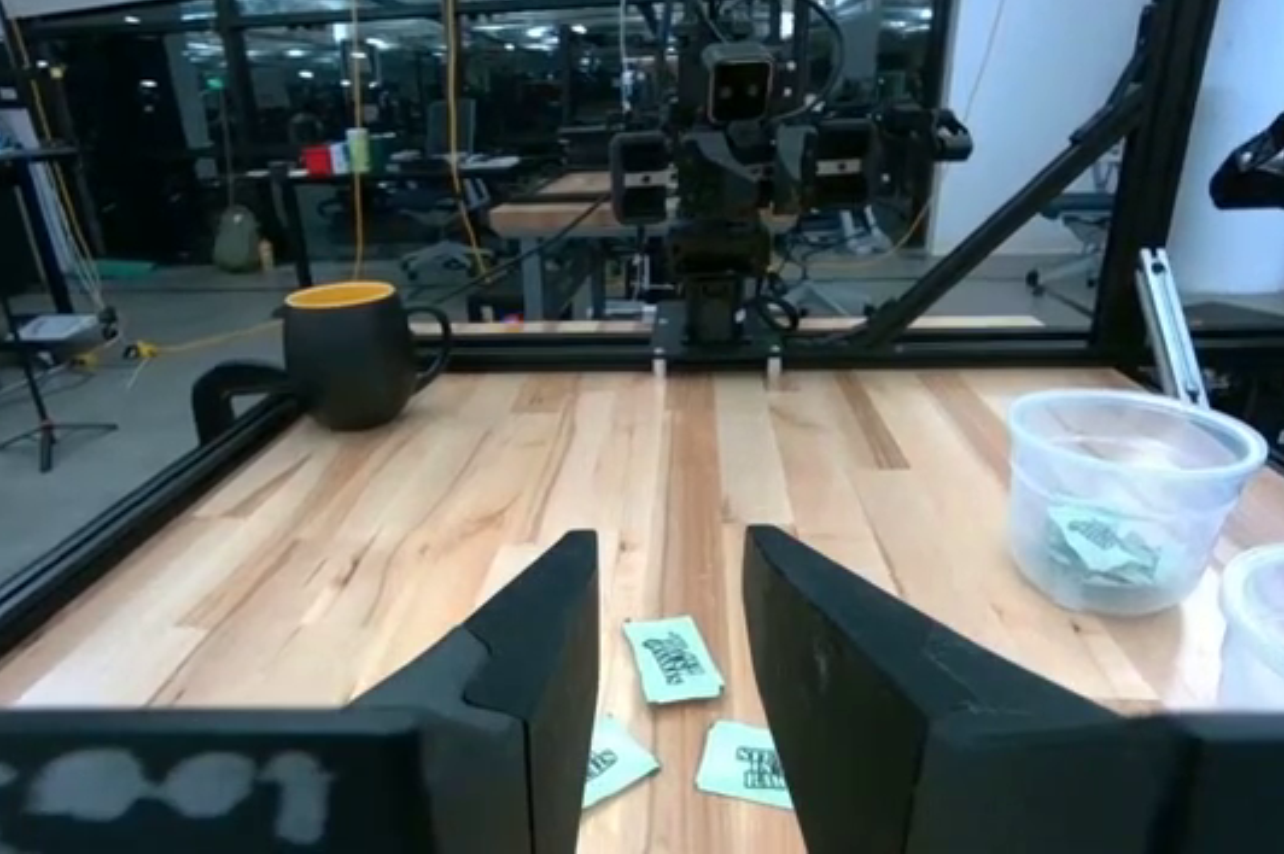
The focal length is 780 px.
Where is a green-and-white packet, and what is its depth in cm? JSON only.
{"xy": [679, 674], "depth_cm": 35.2}
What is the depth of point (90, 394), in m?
3.264
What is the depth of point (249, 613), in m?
0.410
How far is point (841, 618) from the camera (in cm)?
7.6
